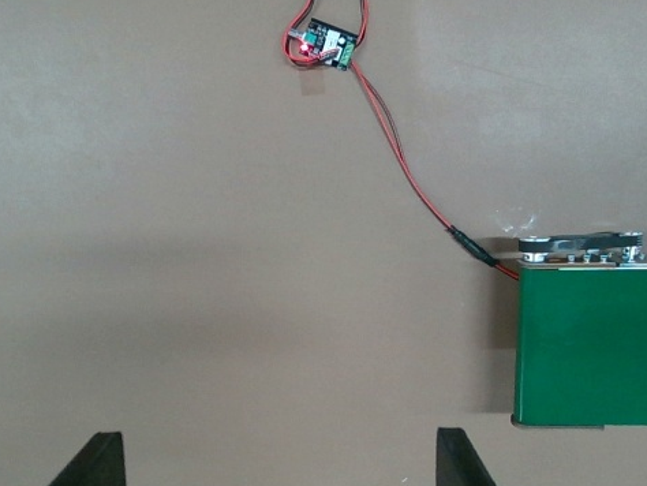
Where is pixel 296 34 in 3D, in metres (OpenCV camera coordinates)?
(-0.026, -0.201, 0.510)

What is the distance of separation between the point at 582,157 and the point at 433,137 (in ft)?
0.49

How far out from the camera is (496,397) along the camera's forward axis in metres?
0.56

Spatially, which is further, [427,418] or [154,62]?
[427,418]

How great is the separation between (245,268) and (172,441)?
215 millimetres

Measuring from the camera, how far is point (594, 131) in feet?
1.70

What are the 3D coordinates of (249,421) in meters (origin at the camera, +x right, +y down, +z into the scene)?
(-0.082, 0.195, 0.578)

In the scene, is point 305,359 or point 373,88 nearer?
point 373,88

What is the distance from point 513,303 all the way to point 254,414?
0.986 ft

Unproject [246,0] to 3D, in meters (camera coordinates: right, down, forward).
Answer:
(-0.075, -0.236, 0.511)

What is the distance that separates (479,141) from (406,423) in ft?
1.01

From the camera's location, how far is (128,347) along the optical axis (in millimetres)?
569

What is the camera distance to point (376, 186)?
0.53 metres

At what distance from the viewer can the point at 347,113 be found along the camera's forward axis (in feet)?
1.72

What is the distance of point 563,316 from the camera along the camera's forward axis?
47.7 cm

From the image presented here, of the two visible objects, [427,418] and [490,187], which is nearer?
[490,187]

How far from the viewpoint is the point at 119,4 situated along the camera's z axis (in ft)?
1.69

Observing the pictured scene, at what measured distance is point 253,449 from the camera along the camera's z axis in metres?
0.58

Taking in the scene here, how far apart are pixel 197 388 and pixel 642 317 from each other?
17.48 inches

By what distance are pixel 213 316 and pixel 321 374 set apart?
131 millimetres

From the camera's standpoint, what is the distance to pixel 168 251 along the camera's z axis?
552mm
